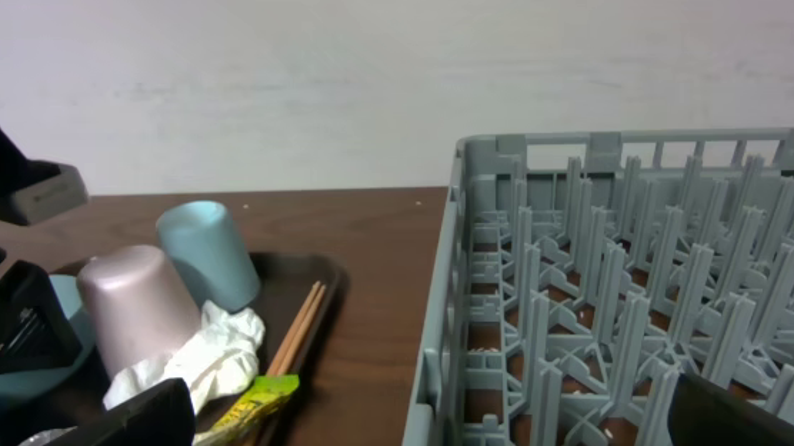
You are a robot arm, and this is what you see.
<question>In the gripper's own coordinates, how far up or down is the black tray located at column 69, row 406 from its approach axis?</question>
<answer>Down: 0.164 meters.</answer>
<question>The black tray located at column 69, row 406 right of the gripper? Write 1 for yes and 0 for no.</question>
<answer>0</answer>
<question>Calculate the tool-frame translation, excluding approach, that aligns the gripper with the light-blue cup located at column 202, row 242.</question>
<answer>Left: 0.188 meters; down: 0.079 meters.</answer>
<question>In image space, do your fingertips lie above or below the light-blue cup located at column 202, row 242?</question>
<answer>Below.</answer>
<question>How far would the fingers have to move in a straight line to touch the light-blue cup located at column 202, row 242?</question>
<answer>0.334 meters.</answer>
